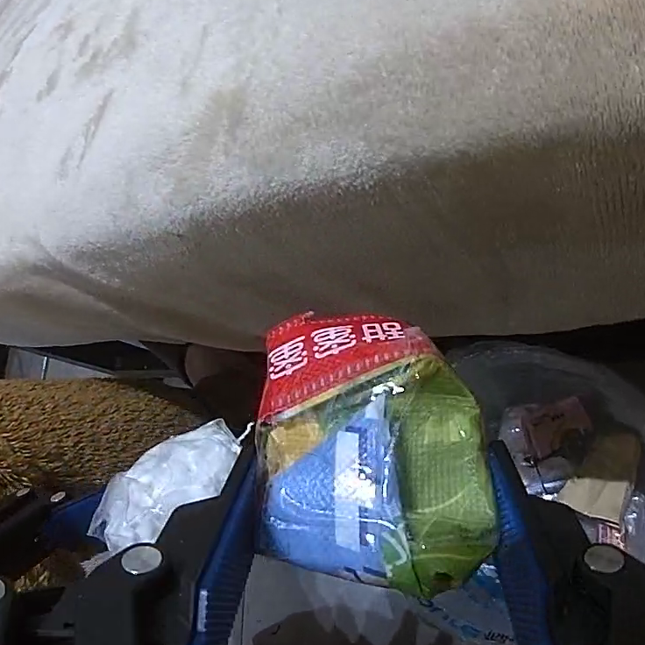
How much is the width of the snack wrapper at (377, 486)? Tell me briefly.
That'd be about 45 mm.
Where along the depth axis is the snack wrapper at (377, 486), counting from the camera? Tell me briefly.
Close to 96 mm.
